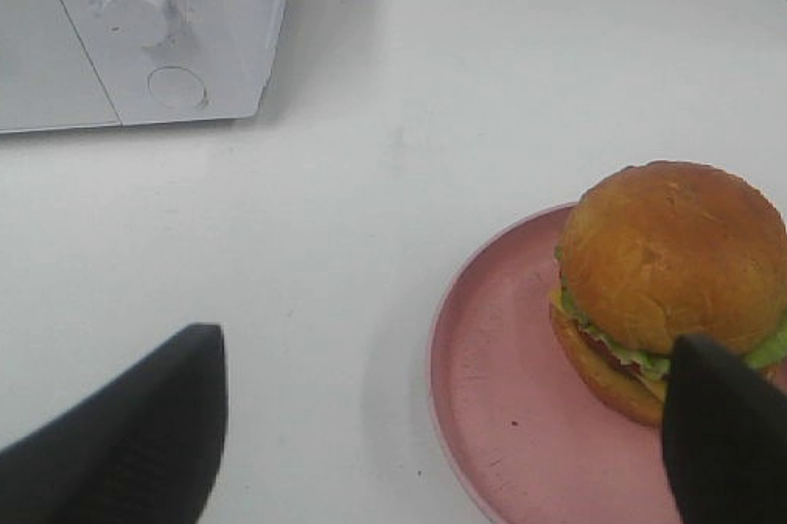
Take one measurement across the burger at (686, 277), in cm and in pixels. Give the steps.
Actual span ~ 11.6 cm
Edges: (560, 341), (785, 228)
Span in pixels = sqrt((785 - 560)**2 + (341 - 228)**2) = 252 px
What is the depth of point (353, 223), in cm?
47.3
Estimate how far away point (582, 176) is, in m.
0.48
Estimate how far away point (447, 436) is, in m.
0.36
